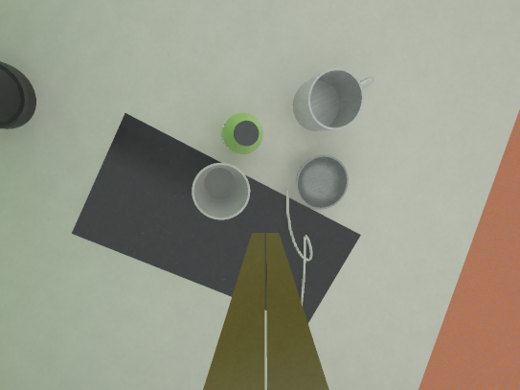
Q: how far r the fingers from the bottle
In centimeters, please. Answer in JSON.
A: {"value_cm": 21.5}
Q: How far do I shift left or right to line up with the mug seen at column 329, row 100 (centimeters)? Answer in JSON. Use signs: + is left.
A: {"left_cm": -10.7}
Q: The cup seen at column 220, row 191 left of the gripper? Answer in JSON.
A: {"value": true}
